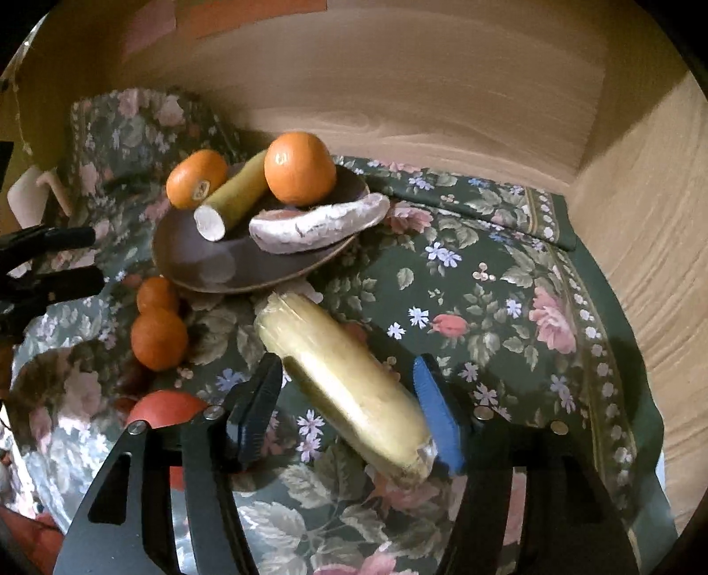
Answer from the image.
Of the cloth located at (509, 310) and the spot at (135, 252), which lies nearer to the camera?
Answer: cloth located at (509, 310)
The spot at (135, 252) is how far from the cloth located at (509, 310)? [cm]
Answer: 33.5
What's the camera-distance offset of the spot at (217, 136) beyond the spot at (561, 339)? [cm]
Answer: 13.8
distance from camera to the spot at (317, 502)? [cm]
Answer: 9.3
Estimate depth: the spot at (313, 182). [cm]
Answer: 19.8
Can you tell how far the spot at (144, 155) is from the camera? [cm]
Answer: 24.8
